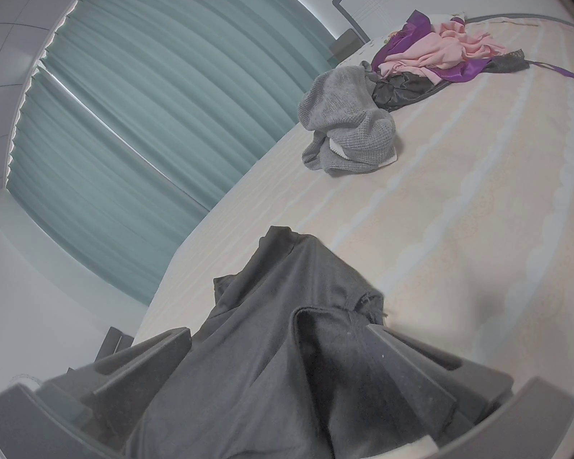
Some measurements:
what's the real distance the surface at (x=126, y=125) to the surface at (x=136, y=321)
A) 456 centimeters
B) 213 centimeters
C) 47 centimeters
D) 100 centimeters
B) 213 centimeters
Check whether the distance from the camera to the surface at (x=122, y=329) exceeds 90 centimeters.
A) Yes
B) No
A) Yes
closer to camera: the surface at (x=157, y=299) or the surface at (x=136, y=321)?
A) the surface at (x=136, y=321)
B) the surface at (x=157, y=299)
B) the surface at (x=157, y=299)
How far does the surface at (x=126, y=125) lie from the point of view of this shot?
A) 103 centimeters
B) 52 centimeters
A) 103 centimeters
